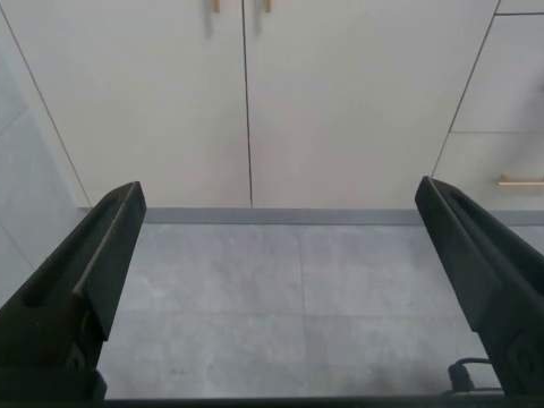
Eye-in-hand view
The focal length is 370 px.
Distance of point [141, 277] from the lens?
Answer: around 87.5 cm
depth of point [257, 286]
Answer: around 86.8 cm
Point [234, 215] is how far from the camera?
Answer: around 99.3 cm
Depth estimate for point [239, 22], please.
Answer: around 59.5 cm
Camera-to-point [326, 253] range?
Answer: around 94.4 cm
For this image, determine the depth of point [340, 65].
Answer: around 65.0 cm
